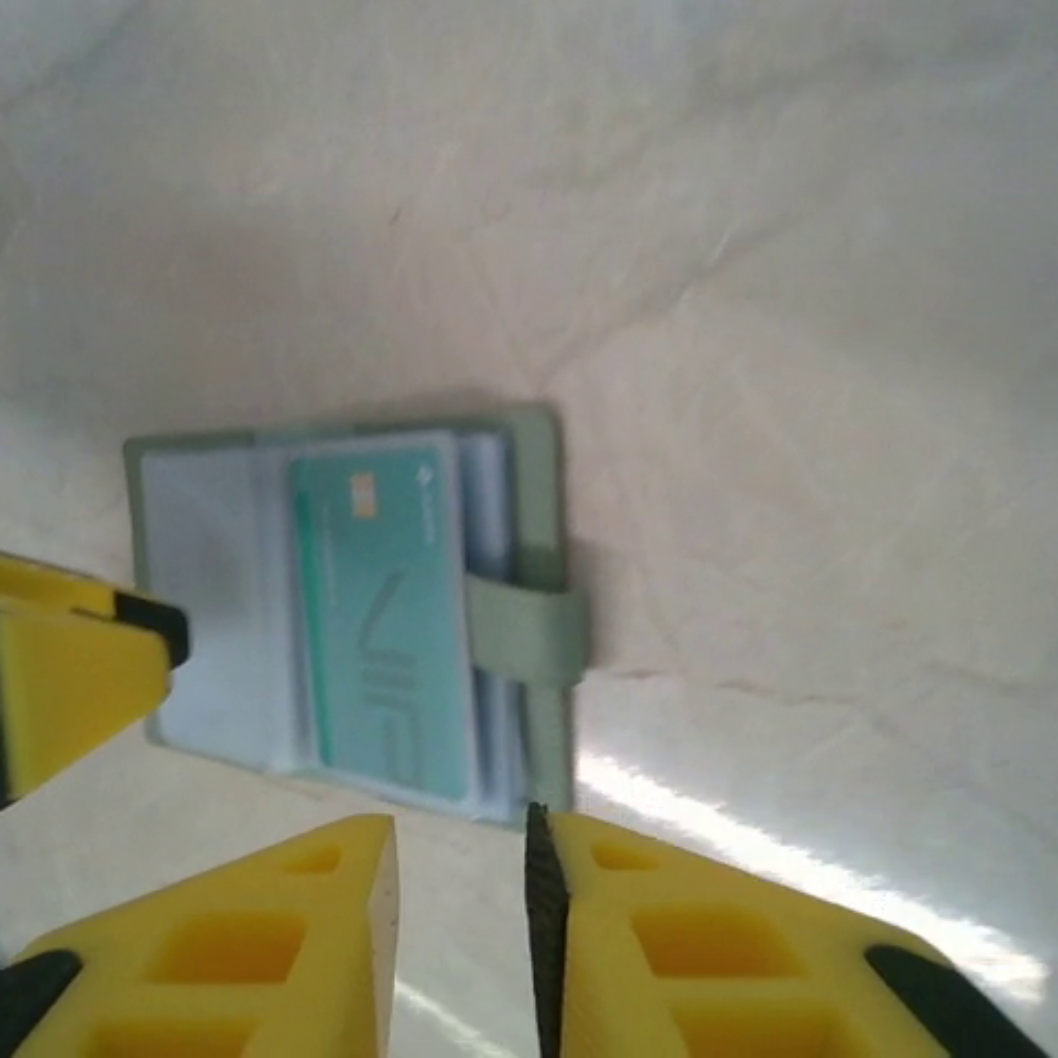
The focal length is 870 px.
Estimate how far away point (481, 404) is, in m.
0.213
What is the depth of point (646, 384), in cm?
18.8
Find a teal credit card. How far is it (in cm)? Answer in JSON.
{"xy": [378, 505], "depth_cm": 21.5}
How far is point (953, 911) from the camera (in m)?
0.164
